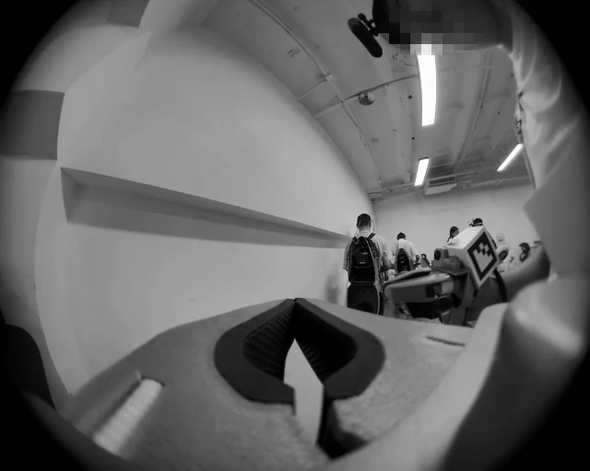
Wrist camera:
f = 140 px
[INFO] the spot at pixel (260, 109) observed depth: 79 cm
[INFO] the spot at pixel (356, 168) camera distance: 272 cm
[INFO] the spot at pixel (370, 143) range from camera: 222 cm
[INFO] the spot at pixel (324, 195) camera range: 136 cm
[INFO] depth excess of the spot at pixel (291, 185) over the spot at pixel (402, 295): 78 cm
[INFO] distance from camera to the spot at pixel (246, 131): 68 cm
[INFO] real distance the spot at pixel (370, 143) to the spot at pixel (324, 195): 196 cm
